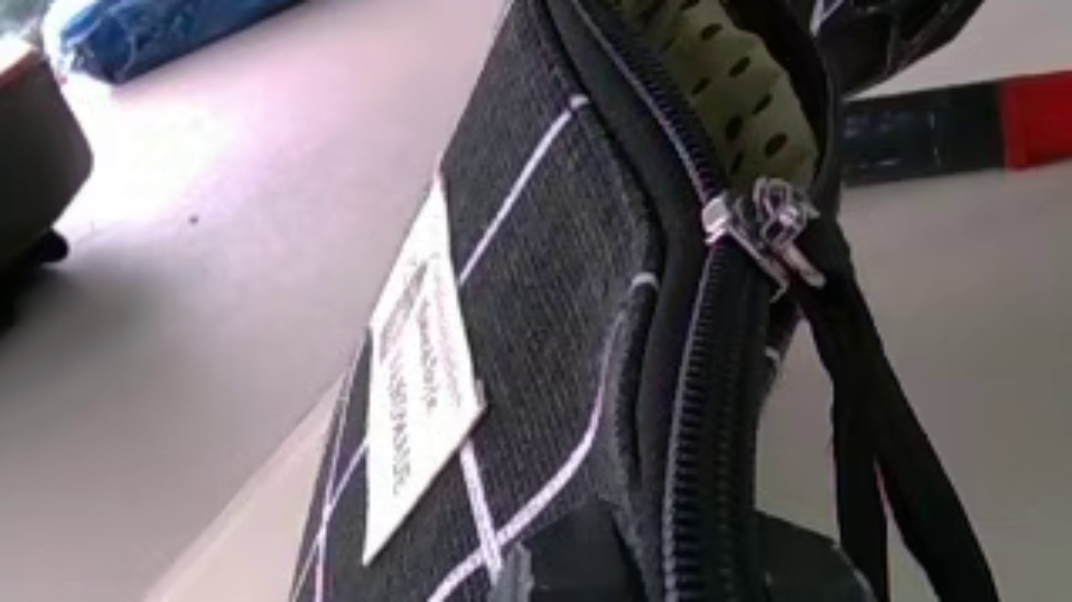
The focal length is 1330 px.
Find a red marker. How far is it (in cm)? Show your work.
Location: (1033, 119)
Edge pixels: (1004, 81), (1015, 164)
Span in the image = √((1015 - 1004)² + (164 - 81)²) = 84 px
Real span ≈ 1.7 cm
Depth = focal length × real span / span in the image = 1330 × 1.7 / 84 = 26.9 cm
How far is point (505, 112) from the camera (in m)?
0.155
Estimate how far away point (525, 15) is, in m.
0.152
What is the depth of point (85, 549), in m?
0.284
